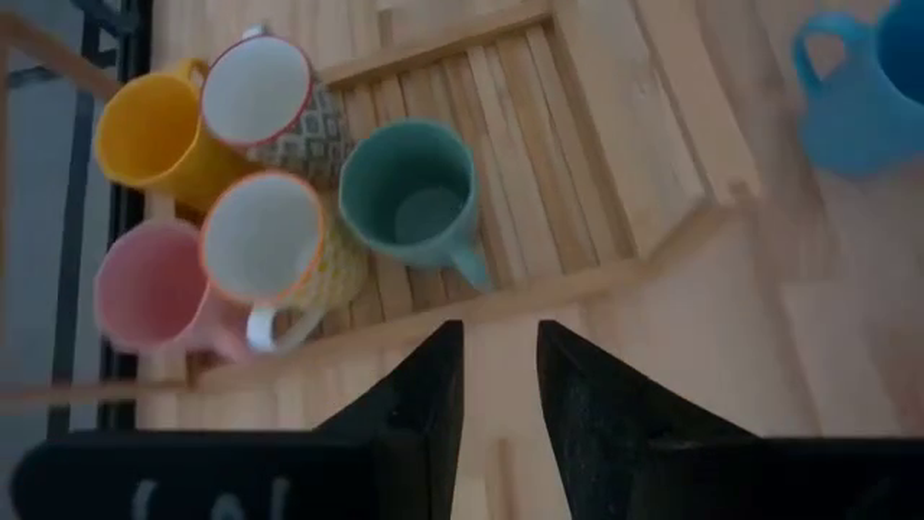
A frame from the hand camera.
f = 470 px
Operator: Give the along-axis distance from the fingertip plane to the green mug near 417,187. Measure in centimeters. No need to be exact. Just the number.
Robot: 28
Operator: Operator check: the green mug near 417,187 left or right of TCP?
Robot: left
